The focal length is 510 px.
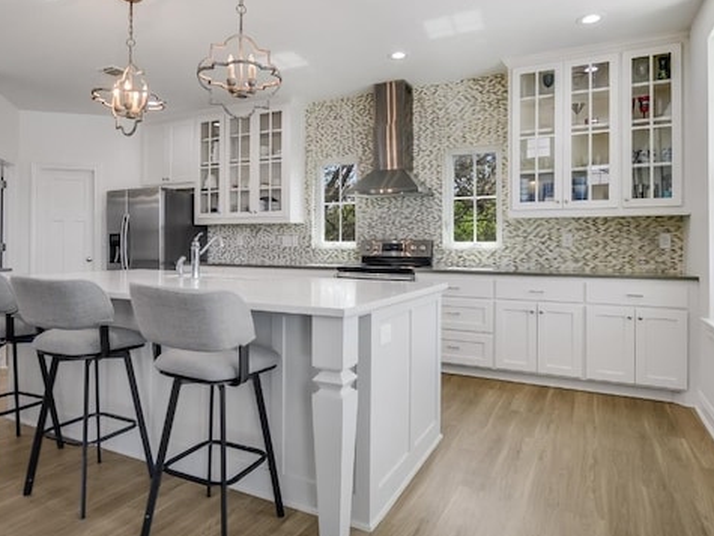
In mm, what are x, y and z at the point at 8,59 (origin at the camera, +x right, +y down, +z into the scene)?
(-2878, -1722, 3863)

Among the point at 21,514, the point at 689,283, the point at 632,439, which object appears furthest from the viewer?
the point at 689,283

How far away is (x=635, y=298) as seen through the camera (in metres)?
3.83

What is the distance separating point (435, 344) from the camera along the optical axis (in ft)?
9.18

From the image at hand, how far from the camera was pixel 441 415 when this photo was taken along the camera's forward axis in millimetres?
3357

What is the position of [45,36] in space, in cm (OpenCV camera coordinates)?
(-230, -171, 346)

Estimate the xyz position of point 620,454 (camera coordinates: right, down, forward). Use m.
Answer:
(1.38, 0.97, 2.87)

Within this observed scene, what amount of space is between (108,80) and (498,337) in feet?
13.6

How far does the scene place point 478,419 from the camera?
11.0 ft

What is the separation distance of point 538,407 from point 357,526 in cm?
202

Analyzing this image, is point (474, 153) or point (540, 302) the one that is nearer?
point (540, 302)

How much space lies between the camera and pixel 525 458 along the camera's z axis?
277 centimetres

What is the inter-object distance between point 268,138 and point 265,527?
13.7ft

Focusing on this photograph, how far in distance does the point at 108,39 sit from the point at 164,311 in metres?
2.86

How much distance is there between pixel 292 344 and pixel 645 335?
2.87m

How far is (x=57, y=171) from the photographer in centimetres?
557

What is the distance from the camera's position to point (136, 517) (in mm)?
2056

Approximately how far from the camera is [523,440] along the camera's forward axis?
302 cm

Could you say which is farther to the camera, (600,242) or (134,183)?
(134,183)

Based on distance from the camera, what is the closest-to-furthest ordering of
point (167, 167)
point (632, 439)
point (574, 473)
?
point (574, 473) < point (632, 439) < point (167, 167)

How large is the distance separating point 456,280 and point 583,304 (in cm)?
96

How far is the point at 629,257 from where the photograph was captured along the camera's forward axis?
4337 mm

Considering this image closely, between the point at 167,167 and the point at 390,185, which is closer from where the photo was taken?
the point at 390,185
